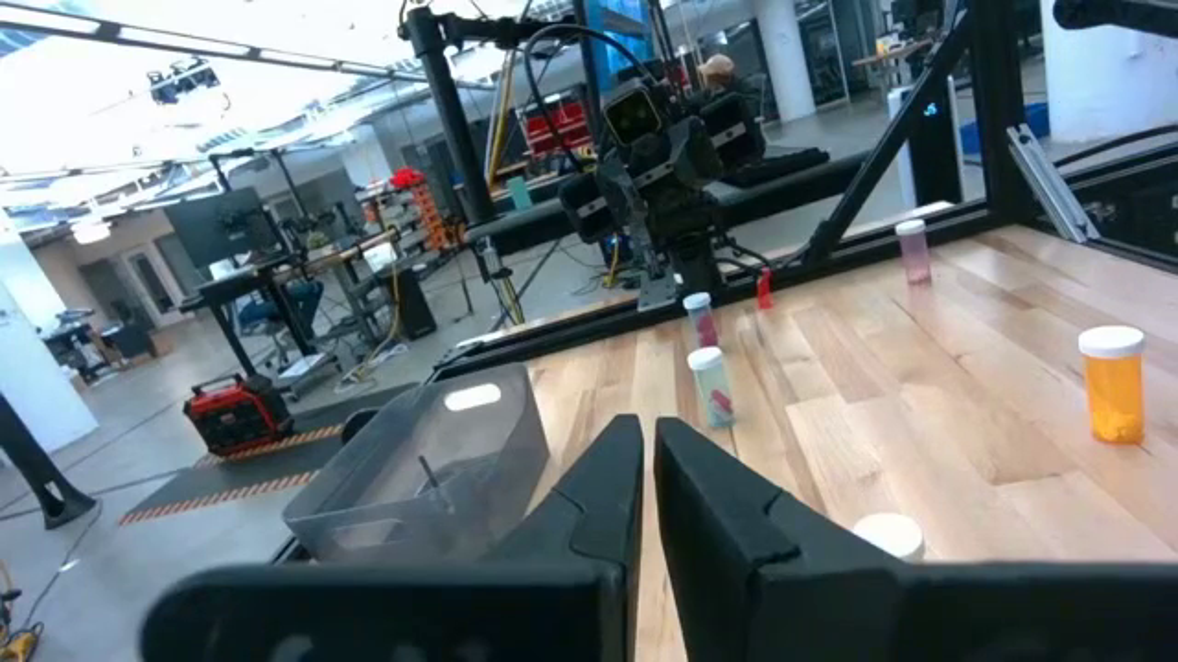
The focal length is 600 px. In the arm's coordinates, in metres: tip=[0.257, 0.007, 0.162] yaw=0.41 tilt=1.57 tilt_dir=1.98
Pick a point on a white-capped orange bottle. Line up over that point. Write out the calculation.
White-capped orange bottle: at (1110, 342)
Spot straight below the gripper: below the image
Error right in the image: about 0.209 m
Error up in the image: about 0.164 m
Image right, in the arm's axes = (cos(yaw), sin(yaw)) = (cos(0.41), sin(0.41)) = (0.917, 0.399)
Image up, in the arm's axes = (-sin(yaw), cos(yaw)) = (-0.399, 0.917)
Move = error right * image right + error up * image up = 0.209 * (0.917, 0.399) + 0.164 * (-0.399, 0.917) = (0.126, 0.234) m
Goal = tip + move = (0.257, 0.007) + (0.126, 0.234) = (0.383, 0.241) m
Length of the move = sqrt(0.126^2 + 0.234^2) = 0.266 m
Lined up before the move (within 0.02 m)? 0.266 >= 0.02, so no
